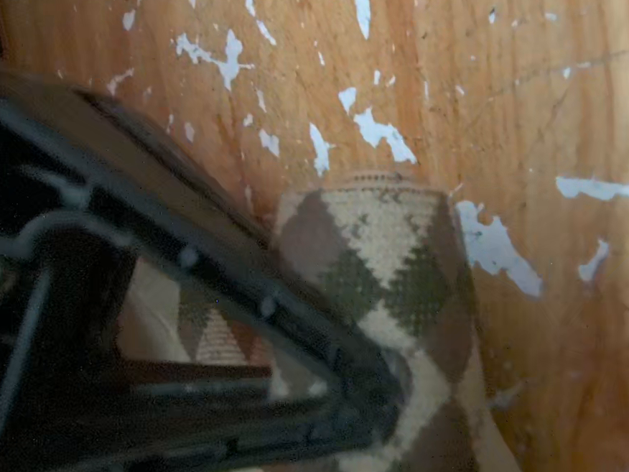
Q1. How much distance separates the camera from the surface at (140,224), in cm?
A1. 8.5

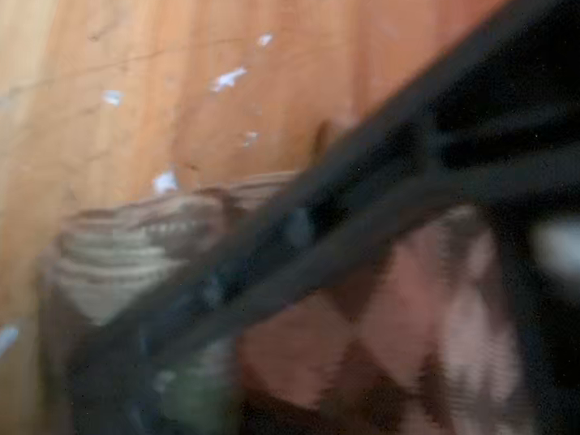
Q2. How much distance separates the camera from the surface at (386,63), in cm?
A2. 19.3

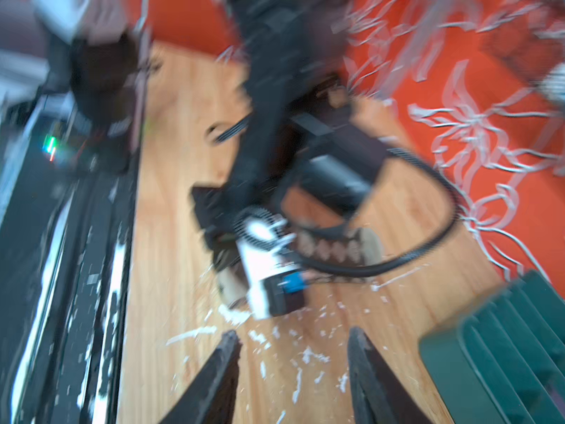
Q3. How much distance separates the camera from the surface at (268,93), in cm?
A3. 16.0

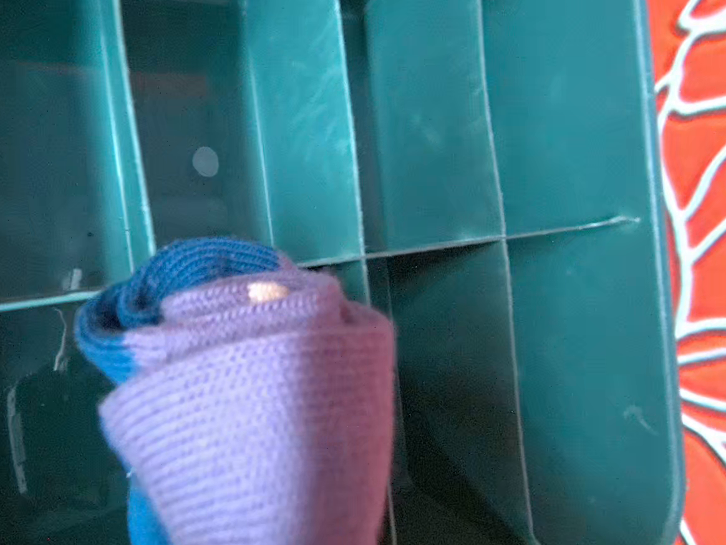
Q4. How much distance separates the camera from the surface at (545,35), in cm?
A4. 19.2

